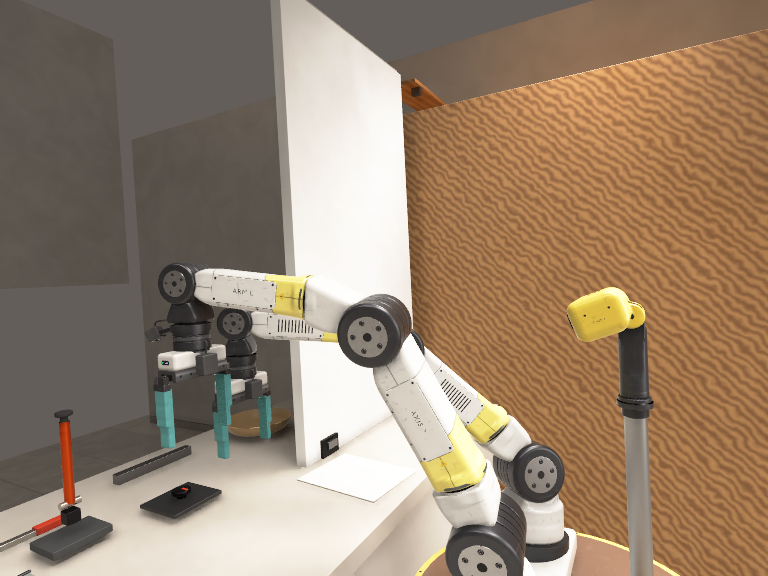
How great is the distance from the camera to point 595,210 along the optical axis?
1.848 meters

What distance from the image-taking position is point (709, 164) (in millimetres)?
1663

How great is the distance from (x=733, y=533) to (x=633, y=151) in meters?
1.444

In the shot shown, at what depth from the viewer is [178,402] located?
16.596 feet

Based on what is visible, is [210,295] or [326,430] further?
[326,430]

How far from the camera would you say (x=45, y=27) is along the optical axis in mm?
5395

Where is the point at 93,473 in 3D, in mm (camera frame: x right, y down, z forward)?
(-2439, 1558, 3910)

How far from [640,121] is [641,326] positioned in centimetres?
132.9

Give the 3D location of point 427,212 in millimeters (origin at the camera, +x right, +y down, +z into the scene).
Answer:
(205, -356, 2194)

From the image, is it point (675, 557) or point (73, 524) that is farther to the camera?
point (675, 557)

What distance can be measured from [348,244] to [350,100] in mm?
546

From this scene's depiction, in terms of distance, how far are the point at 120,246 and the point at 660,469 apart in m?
6.357

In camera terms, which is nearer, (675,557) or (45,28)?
(675,557)

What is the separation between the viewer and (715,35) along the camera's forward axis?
2.647 meters

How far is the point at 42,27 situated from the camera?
5367mm

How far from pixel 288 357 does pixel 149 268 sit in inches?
83.99

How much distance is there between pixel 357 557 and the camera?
3.339 ft

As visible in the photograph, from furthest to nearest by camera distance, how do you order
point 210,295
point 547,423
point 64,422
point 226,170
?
point 226,170 > point 547,423 > point 64,422 > point 210,295

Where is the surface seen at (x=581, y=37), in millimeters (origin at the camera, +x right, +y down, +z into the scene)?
(1263, -1602, 2979)

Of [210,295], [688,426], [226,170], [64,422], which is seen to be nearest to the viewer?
[210,295]

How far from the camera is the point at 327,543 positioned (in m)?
1.034

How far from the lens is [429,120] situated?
216.6cm

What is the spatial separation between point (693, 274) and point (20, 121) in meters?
6.447
